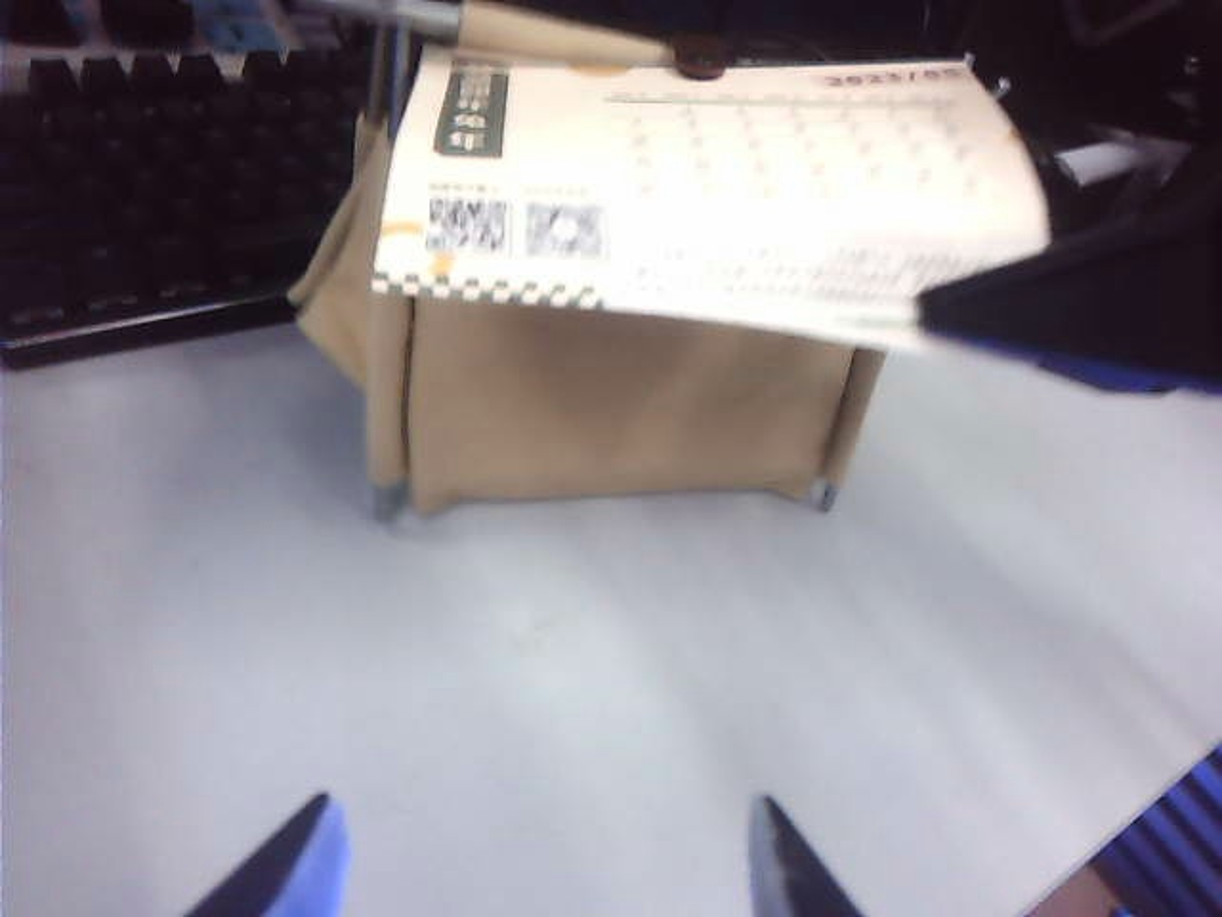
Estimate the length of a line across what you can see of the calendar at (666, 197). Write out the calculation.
True span: about 15.5 cm
Edge pixels: (388, 190), (1045, 207)
Span in the image = sqrt((1045 - 388)^2 + (207 - 190)^2) = 657 px
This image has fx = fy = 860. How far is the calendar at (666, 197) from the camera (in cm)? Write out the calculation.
Distance from the camera = focal length * true span / span in the image = 860 * 15.5 / 657 = 20.3 cm
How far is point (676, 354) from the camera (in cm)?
28.8
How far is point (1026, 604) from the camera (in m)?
0.368
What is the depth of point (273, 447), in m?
0.314
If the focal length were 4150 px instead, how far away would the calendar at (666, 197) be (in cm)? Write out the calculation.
Distance from the camera = focal length * true span / span in the image = 4150 * 15.5 / 657 = 97.9 cm
